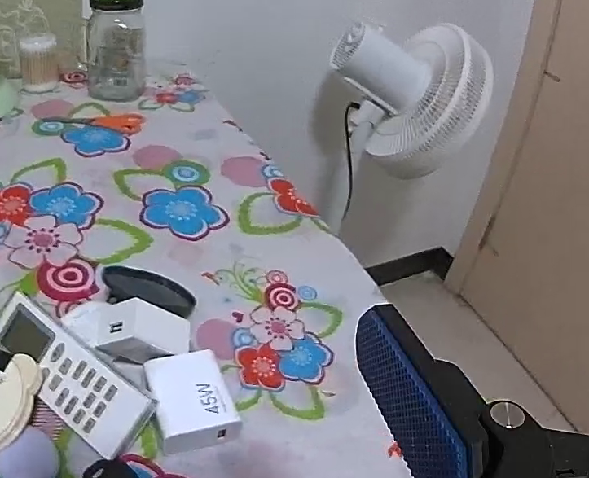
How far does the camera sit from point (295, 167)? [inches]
around 41.7 inches

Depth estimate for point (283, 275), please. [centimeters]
around 41.8 centimeters

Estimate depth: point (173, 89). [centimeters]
around 69.1 centimeters

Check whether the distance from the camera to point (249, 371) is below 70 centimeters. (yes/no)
yes

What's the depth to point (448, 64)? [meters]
around 0.782 meters

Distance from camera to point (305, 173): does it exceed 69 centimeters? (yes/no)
yes

